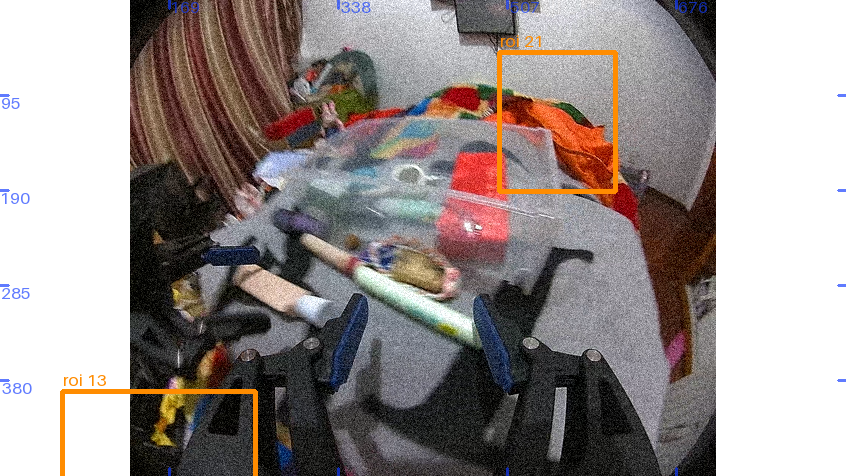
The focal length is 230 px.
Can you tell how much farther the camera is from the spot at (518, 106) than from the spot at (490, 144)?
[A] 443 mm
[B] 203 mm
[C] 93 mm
[B] 203 mm
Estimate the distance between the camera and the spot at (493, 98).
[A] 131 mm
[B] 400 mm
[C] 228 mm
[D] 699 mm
[D] 699 mm
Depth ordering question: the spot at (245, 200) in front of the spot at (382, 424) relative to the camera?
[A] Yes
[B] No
[B] No
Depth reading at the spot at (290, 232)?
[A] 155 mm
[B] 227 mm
[B] 227 mm
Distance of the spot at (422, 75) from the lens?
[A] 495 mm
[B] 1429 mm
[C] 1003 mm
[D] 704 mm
[B] 1429 mm
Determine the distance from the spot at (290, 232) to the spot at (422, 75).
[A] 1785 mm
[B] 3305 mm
[A] 1785 mm
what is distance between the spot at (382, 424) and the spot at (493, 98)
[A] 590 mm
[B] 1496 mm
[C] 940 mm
[C] 940 mm
